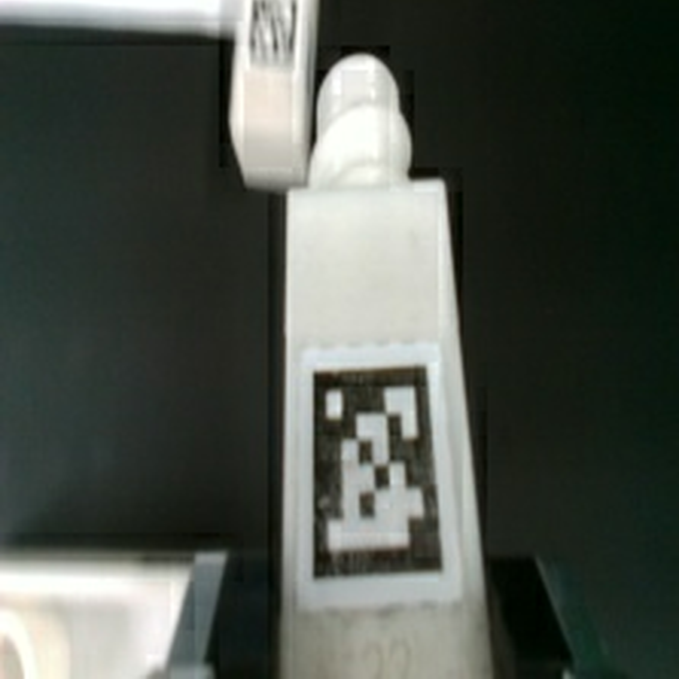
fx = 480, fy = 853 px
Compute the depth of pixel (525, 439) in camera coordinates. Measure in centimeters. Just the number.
21.2
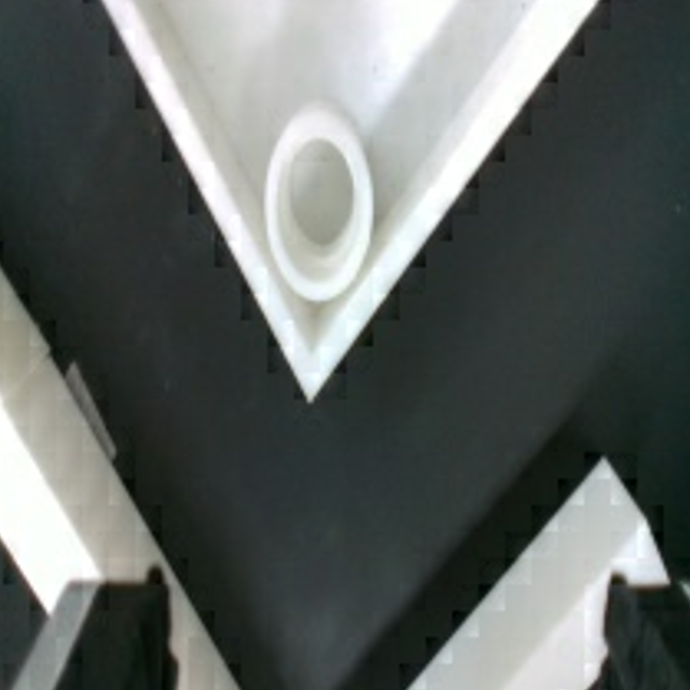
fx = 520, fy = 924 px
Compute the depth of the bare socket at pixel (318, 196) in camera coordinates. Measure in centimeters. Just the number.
17.8
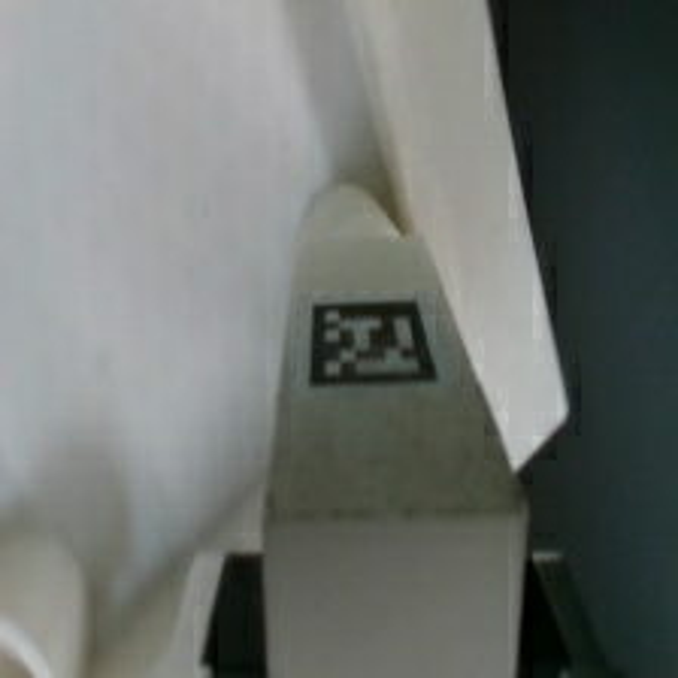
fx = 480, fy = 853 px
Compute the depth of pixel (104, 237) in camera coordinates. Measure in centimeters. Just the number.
13.6
